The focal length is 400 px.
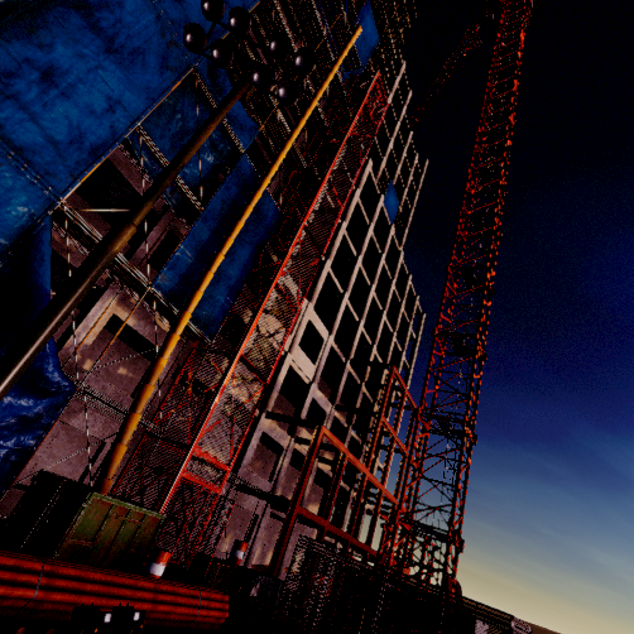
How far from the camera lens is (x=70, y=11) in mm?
11449

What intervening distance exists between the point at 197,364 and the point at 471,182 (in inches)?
1013

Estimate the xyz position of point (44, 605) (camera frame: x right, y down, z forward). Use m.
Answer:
(-4.25, 4.48, 6.76)

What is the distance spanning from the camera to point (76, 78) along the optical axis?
11807mm

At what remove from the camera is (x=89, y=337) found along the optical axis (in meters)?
14.7

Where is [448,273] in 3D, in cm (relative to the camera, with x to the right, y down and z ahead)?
(853, -290, 2580)

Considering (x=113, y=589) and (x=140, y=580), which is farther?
(x=140, y=580)

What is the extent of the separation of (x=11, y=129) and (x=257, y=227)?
10465 mm

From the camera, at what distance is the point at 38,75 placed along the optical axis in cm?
1095

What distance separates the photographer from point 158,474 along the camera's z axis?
15906mm

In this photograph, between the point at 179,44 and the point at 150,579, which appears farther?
the point at 179,44

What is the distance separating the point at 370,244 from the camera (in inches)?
1513

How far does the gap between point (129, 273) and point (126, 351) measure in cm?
753

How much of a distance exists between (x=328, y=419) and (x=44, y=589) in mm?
25287

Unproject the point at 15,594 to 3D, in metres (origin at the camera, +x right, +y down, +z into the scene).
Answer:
(-4.39, 4.01, 6.30)

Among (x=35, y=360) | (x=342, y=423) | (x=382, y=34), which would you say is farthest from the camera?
(x=382, y=34)

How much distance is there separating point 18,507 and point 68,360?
4.94 meters

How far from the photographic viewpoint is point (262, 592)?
1632 centimetres

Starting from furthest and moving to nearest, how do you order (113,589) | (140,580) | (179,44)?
(179,44) → (140,580) → (113,589)

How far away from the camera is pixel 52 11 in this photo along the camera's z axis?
1106cm

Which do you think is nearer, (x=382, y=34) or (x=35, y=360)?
(x=35, y=360)

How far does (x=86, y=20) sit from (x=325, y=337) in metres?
22.6

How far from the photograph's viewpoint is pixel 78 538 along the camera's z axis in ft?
33.7
